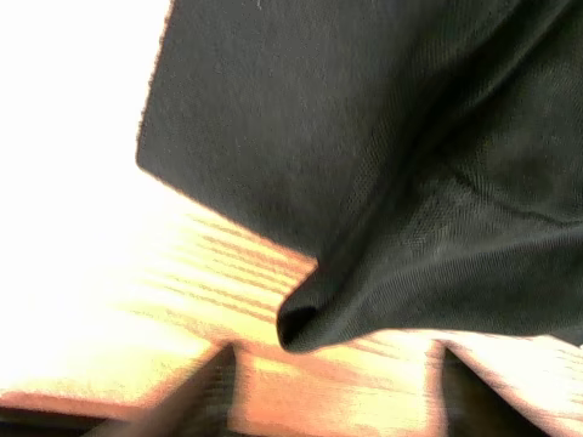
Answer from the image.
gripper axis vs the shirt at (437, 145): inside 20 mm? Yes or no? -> no
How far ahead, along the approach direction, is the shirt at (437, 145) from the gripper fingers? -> about 45 mm
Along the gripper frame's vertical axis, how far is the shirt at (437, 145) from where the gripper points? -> 40 mm up
